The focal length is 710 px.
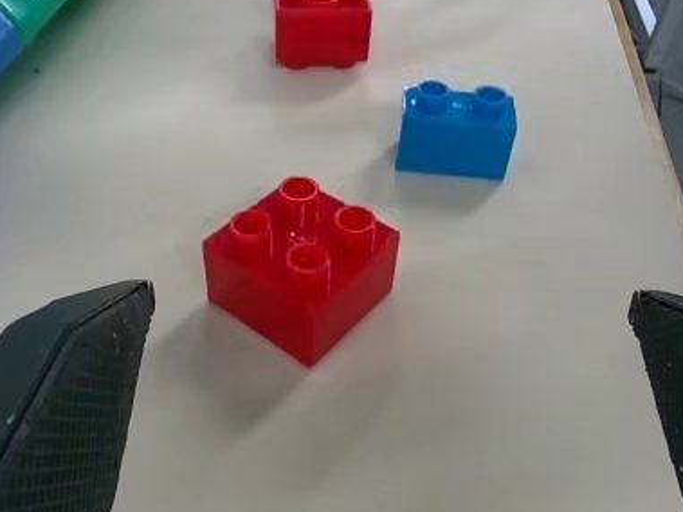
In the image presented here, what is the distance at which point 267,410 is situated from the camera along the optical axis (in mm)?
149

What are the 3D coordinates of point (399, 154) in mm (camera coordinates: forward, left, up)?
(204, -16, 29)

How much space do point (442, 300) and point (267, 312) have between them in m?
0.04

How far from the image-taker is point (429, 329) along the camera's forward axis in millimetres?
166

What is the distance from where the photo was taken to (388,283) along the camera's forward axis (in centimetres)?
16.8

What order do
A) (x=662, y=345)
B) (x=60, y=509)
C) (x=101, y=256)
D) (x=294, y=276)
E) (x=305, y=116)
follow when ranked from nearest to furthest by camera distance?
(x=60, y=509) < (x=662, y=345) < (x=294, y=276) < (x=101, y=256) < (x=305, y=116)

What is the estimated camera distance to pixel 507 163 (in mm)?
202

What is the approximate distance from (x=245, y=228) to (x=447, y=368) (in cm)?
5.5

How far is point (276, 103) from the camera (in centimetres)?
23.0

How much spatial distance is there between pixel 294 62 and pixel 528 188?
9.2 centimetres

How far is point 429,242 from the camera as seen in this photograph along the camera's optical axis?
0.613 ft

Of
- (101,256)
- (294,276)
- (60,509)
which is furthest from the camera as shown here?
(101,256)

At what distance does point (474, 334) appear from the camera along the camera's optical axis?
0.17 meters

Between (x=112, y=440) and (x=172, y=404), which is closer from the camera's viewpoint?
(x=112, y=440)

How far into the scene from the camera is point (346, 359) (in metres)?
0.16

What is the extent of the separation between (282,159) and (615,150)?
0.335 feet

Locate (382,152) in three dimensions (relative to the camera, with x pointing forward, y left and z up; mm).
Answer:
(215, -12, 31)

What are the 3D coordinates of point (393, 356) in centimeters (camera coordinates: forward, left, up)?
(16.0, -1.2, -2.2)

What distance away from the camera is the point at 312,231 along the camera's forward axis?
160 mm

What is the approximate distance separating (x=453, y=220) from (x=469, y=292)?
0.088ft

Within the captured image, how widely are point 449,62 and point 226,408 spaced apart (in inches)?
6.19

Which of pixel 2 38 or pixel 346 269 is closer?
pixel 346 269
